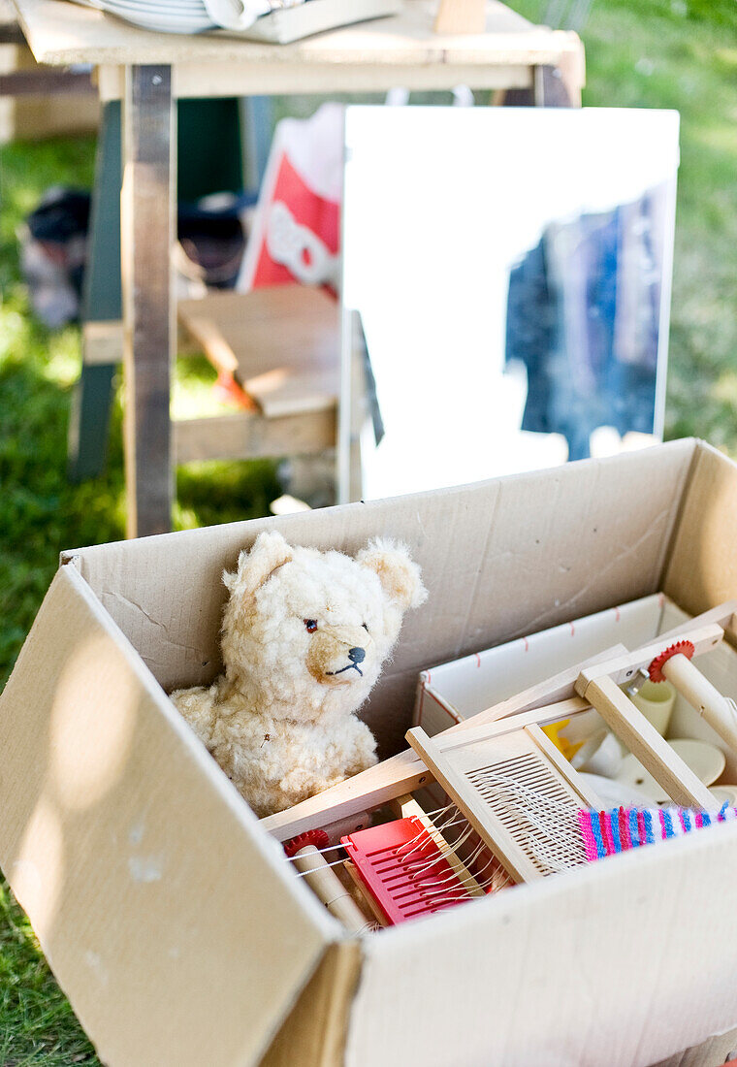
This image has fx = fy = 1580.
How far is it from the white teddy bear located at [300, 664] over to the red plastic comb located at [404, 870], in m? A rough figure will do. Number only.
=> 0.2
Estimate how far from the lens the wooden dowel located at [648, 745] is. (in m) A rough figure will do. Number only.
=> 1.4
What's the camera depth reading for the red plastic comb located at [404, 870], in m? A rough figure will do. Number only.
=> 1.3
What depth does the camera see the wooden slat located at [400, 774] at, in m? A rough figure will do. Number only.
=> 1.4
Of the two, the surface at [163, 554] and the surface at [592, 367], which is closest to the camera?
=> surface at [163, 554]
